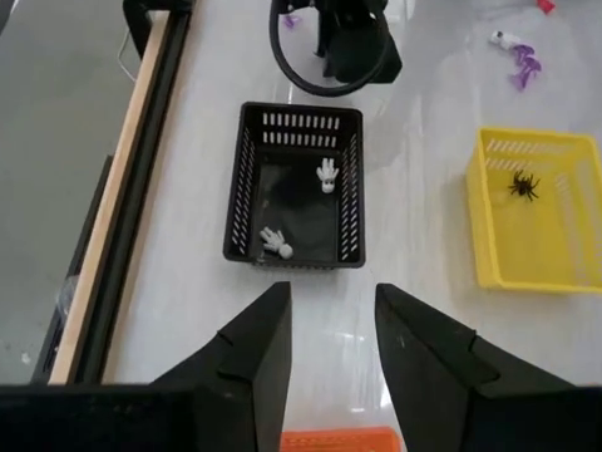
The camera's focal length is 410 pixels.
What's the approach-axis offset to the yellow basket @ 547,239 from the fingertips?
26.8cm
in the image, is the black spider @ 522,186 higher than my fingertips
Yep
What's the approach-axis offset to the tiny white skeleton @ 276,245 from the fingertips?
24.8cm
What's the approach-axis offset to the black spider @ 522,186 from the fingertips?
30.5cm
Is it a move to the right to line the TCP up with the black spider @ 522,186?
Yep
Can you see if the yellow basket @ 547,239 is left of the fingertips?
Nope
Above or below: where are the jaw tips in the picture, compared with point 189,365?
Above
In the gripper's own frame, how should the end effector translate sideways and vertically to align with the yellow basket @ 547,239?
22.9cm right / 8.6cm down
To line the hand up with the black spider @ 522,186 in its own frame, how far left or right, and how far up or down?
21.6cm right / 4.3cm down
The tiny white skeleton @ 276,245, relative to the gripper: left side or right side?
Left
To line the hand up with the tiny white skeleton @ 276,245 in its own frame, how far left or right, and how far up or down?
3.1cm left / 8.4cm down
